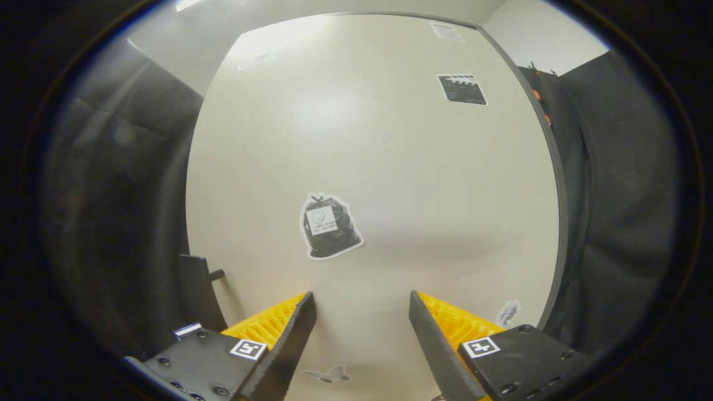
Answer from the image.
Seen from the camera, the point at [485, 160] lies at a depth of 6 in.
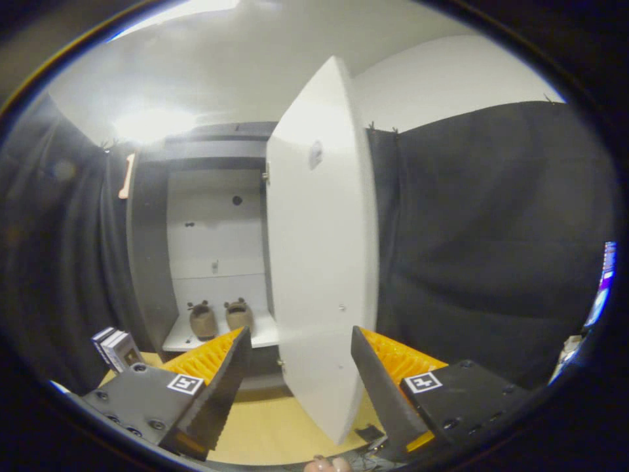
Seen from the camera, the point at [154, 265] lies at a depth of 19 in.
